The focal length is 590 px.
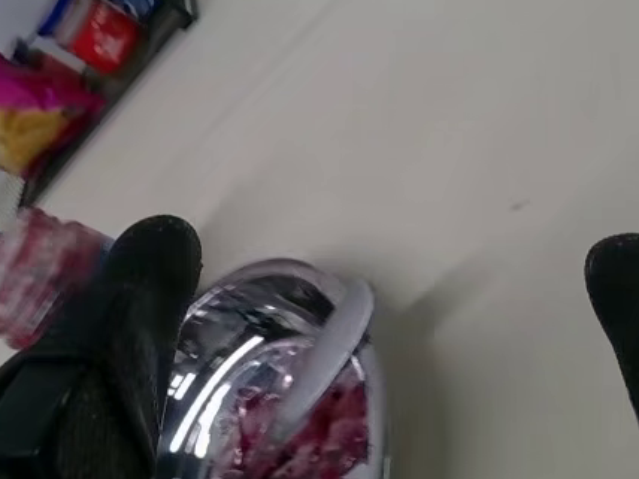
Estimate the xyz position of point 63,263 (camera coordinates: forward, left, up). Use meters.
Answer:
(0.236, 0.102, -0.009)

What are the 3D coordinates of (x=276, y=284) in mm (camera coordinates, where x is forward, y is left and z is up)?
(198, 14, -15)

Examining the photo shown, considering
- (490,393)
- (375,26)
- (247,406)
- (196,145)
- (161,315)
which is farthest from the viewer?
(196,145)

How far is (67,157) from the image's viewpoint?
553mm

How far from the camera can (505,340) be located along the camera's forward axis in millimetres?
145

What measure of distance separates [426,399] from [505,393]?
2.5cm

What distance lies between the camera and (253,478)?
7.45 inches

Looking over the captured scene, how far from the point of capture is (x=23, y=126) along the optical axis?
1.738ft

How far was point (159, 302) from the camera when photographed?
0.08 metres

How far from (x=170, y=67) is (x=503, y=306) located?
0.38 m

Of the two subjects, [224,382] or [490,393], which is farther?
[224,382]

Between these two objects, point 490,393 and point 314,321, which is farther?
point 314,321

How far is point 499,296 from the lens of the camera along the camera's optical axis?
15.3cm

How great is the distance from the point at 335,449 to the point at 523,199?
8.9 centimetres

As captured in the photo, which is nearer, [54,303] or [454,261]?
[454,261]

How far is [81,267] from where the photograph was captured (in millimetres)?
239

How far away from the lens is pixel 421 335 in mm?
168

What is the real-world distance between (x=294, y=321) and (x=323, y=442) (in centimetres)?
4.2

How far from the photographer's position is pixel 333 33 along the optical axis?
294mm

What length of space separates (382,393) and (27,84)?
491 millimetres

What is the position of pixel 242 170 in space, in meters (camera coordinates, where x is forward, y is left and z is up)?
(0.298, 0.039, 0.035)

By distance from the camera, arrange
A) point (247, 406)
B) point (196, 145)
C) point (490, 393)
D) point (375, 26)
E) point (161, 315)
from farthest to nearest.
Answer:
point (196, 145)
point (375, 26)
point (247, 406)
point (490, 393)
point (161, 315)

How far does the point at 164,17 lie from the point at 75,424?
0.54 meters
